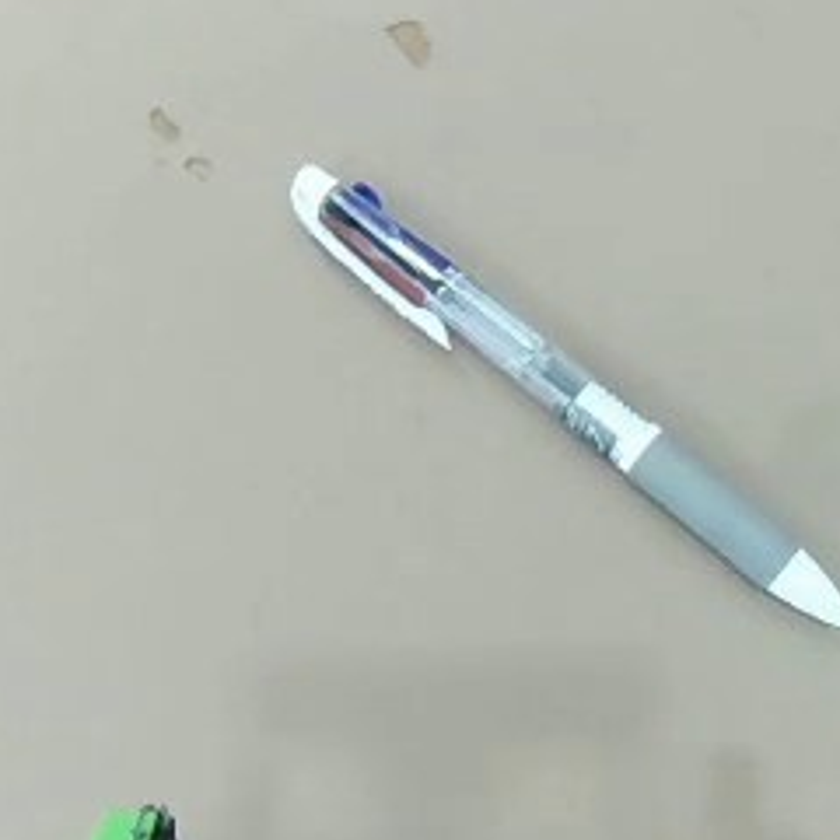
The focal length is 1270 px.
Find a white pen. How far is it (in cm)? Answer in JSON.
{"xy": [572, 397], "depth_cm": 24.3}
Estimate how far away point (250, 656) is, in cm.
25.4
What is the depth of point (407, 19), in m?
0.265
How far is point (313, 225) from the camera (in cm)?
25.7
